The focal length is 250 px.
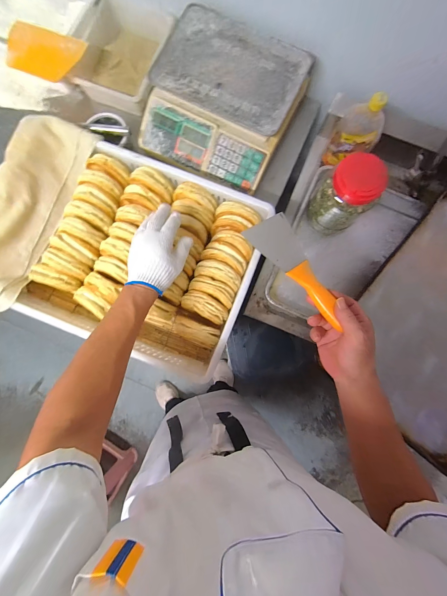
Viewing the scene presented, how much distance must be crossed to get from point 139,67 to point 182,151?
0.327m

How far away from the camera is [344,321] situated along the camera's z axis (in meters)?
0.377

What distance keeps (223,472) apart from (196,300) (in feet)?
1.029

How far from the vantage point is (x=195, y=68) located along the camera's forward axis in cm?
61.8

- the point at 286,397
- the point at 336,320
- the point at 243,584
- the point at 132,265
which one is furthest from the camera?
the point at 286,397

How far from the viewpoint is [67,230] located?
0.550 m

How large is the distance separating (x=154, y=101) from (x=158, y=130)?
6.4 centimetres

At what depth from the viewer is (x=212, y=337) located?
1.790ft

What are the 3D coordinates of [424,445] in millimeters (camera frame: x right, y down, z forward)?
(482, 352, 606)

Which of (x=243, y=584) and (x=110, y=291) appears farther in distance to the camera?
(x=110, y=291)

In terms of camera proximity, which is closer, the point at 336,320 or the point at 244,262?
the point at 336,320

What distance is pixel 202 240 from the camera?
1.946 feet

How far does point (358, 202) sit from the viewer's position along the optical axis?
1.843 feet

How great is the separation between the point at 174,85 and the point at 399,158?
0.625 metres

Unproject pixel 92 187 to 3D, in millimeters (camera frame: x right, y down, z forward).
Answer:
(-293, -248, 566)

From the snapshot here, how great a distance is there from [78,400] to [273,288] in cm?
50.9

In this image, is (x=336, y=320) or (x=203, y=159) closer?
(x=336, y=320)

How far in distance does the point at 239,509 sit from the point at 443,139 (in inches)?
33.75

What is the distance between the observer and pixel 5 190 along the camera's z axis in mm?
567

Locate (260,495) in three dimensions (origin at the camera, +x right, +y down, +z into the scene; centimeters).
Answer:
(4.3, 22.6, 29.1)

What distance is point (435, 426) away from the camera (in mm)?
611

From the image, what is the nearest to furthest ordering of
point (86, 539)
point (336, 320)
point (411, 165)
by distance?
point (86, 539), point (336, 320), point (411, 165)

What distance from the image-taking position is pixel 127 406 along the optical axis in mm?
1406
